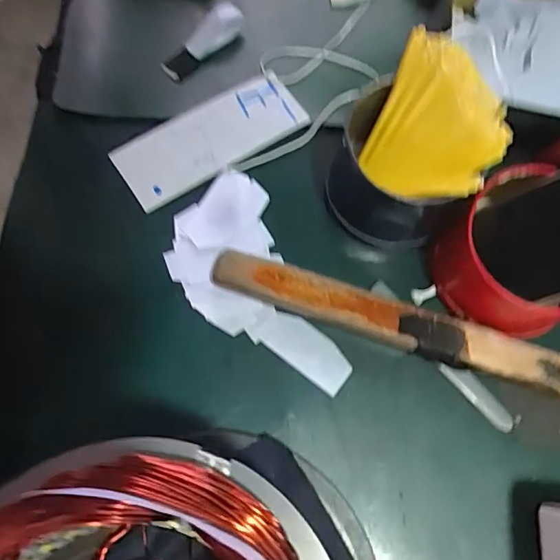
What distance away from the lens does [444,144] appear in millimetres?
328

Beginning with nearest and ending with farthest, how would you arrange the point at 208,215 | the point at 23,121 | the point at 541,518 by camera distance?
the point at 541,518 < the point at 208,215 < the point at 23,121

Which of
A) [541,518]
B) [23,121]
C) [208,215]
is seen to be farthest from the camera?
[23,121]

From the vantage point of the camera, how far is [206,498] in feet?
0.583

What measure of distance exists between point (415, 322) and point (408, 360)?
0.030 metres

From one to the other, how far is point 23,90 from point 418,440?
140.3cm

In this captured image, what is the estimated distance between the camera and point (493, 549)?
1.039 ft

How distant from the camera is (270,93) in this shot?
1.379 feet

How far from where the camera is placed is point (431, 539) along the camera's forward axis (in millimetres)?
320

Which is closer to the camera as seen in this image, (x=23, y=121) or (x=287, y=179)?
(x=287, y=179)

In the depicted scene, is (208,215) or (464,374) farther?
(208,215)

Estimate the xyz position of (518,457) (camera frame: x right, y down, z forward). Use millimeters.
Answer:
(161, 119, 338)

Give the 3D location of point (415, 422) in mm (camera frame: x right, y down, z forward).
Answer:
(92, 97, 342)

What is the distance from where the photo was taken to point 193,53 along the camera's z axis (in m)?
0.421

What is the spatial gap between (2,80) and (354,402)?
143.3 cm

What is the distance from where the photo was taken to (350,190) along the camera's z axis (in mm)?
375

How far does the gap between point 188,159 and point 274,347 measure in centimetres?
16.4

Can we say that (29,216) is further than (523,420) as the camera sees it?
Yes

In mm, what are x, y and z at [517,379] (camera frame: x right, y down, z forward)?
(159, 67, 336)

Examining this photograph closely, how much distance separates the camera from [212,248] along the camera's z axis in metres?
0.363

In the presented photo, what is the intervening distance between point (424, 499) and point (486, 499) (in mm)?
40

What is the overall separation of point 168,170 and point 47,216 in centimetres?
11.2

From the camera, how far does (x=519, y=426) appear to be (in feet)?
1.129
